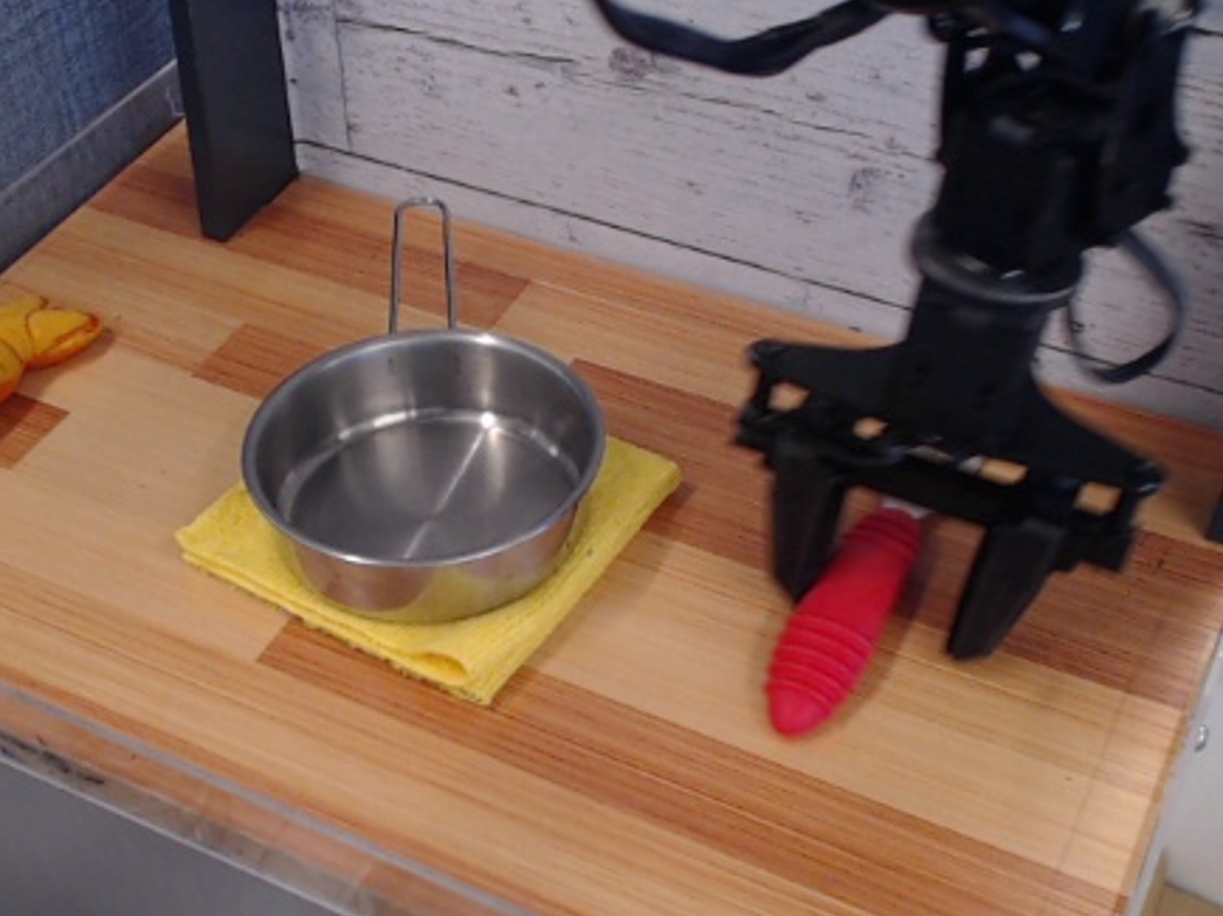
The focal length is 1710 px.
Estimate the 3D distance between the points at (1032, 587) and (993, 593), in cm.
1.0
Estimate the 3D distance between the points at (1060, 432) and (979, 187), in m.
0.074
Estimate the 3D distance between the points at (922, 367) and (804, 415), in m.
0.038
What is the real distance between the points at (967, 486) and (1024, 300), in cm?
6.5
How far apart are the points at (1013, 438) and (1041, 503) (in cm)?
1.8
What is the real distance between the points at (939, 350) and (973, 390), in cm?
1.3
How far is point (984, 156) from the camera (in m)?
0.373
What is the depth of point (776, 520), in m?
0.447
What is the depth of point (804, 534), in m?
0.445
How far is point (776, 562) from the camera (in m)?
0.456
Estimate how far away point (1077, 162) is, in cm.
36.3
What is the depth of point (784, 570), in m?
0.456
